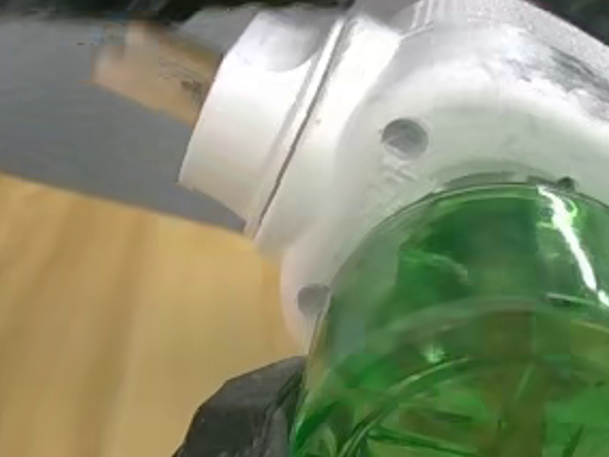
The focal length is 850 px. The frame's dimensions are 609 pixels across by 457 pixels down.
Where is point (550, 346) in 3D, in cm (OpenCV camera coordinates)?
(2.0, 1.0, 6.8)

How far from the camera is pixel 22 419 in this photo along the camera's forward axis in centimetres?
35.9

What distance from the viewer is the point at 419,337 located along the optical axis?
70 mm

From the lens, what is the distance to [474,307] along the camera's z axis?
68 mm

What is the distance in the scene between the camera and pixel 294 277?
0.335ft

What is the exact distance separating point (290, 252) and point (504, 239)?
0.106ft

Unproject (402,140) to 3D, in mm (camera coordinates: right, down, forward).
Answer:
(11, -10, 95)

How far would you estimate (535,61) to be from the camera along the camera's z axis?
96 millimetres

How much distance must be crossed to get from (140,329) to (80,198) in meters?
0.128

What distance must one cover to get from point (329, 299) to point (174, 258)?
0.413 metres

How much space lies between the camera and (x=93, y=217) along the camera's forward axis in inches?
20.15

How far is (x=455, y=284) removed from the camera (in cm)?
7.4

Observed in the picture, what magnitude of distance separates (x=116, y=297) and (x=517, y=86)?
0.382 metres

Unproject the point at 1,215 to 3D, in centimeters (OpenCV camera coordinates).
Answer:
(-16.1, -0.6, 48.7)

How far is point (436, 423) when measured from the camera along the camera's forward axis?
7.3 cm

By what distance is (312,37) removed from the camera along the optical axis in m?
0.105

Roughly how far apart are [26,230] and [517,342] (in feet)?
1.460

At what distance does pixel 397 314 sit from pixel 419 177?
2.4 centimetres
